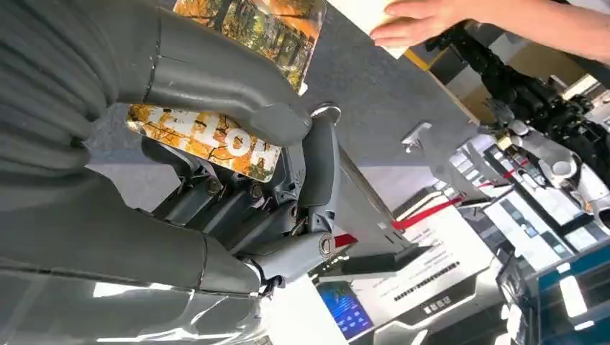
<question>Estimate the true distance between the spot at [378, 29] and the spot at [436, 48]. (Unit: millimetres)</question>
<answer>1936</answer>
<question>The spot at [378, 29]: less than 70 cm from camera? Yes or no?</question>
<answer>yes</answer>
